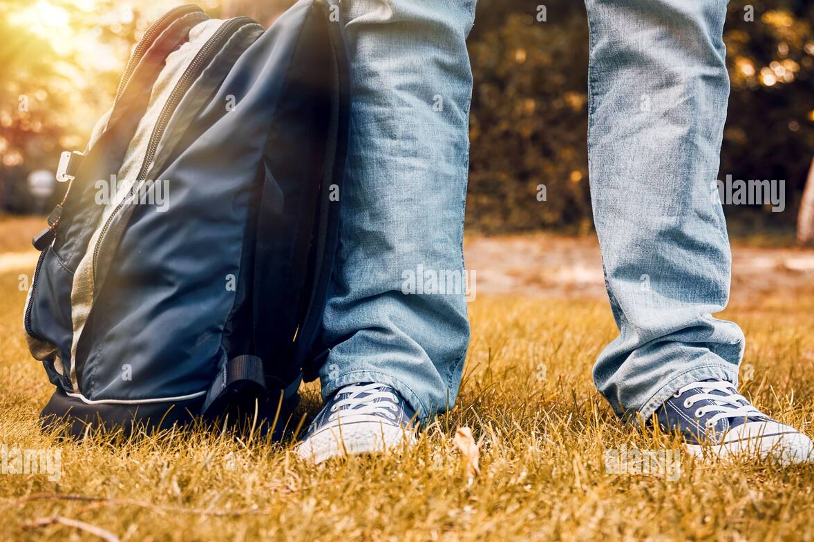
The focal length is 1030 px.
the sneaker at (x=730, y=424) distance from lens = 1.46 m
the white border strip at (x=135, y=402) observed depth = 1.45 m
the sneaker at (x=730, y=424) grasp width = 0.09 m
